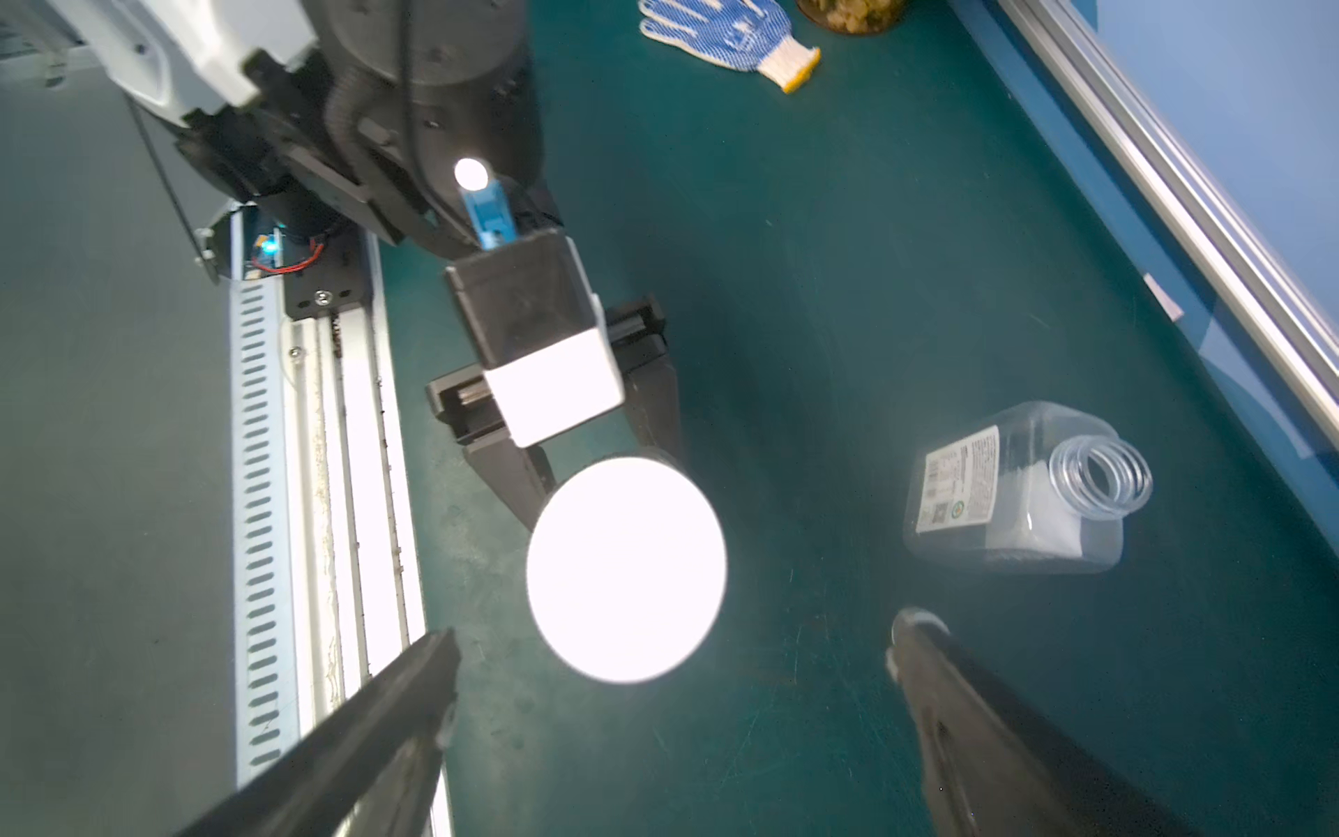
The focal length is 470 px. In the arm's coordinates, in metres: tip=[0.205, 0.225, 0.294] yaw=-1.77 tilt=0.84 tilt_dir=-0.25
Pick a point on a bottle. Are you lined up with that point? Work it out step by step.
Bottle: pixel (1020, 501)
Going straight down, the gripper lands at: (695, 663)
Gap right in the image ~ 0.200 m
Gap up in the image ~ 0.059 m
Image right, in the arm's axes = (cos(yaw), sin(yaw)) = (cos(-1.77), sin(-1.77)) = (-0.198, -0.980)
Image up, in the arm's axes = (-sin(yaw), cos(yaw)) = (0.980, -0.198)
Move = gap right * image right + gap up * image up = 0.200 * (-0.198, -0.980) + 0.059 * (0.980, -0.198) = (0.018, -0.208) m
Goal = tip + move = (0.205, 0.225) + (0.018, -0.208) = (0.223, 0.017) m
Length of the move = sqrt(0.018**2 + (-0.208)**2) = 0.209 m
Lined up (within 0.02 m)? 0.209 >= 0.02, so no
